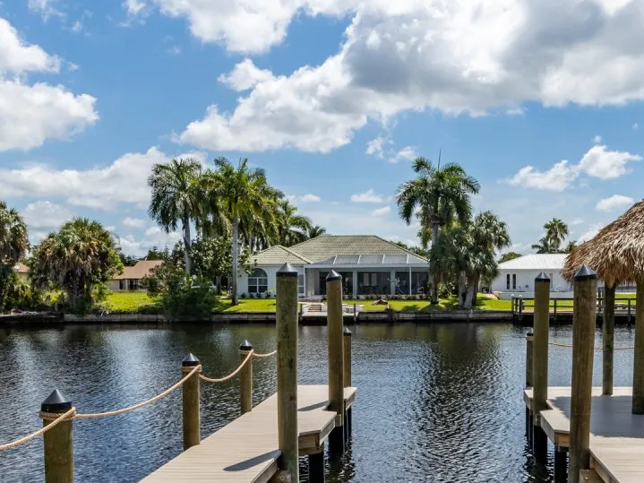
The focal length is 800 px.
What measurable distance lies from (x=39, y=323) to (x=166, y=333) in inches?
503

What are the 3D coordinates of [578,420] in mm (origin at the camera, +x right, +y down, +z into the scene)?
(3247, 2274, 9666)

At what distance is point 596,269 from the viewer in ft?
44.7

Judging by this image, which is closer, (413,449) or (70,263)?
(413,449)

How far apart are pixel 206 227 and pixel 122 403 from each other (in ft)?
143

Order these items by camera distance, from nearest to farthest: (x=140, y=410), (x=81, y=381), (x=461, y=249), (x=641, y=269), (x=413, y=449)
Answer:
(x=641, y=269)
(x=413, y=449)
(x=140, y=410)
(x=81, y=381)
(x=461, y=249)

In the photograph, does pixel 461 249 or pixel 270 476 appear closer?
pixel 270 476

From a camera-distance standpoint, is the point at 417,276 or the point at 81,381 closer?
the point at 81,381

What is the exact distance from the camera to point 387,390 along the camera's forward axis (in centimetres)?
2368

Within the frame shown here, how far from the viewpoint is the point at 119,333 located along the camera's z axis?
160 feet

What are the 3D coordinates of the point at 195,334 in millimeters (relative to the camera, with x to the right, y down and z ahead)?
(-6878, 5394, 46072)

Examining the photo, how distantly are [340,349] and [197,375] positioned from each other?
315 centimetres

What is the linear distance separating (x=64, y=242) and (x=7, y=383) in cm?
3030

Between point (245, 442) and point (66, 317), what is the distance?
4651 cm

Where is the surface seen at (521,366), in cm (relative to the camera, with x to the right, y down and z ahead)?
(755, 472, 2916)

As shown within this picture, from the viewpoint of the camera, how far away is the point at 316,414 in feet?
46.0

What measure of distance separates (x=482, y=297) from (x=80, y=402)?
44.1 metres

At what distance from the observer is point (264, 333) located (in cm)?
4542

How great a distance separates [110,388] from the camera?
85.5ft

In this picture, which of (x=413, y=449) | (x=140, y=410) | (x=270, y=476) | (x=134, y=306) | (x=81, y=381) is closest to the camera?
(x=270, y=476)

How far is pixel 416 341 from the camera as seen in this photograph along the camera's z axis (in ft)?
128

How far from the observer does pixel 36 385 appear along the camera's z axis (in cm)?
2753

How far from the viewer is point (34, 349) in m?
40.7
